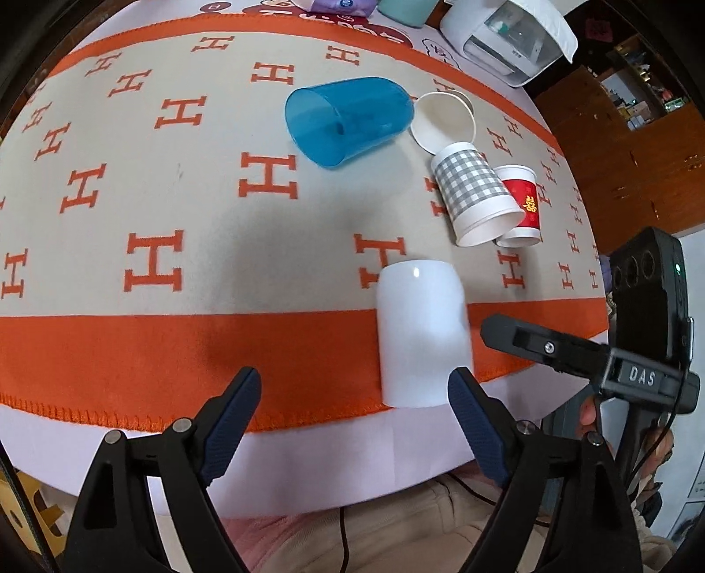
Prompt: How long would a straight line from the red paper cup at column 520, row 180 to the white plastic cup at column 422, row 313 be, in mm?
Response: Roughly 192 mm.

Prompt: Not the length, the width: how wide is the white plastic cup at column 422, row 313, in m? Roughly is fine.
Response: Roughly 0.06 m.

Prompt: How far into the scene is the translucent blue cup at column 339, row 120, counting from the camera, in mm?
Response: Roughly 158 mm.

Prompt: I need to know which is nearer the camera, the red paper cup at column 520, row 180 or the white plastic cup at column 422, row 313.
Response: The white plastic cup.

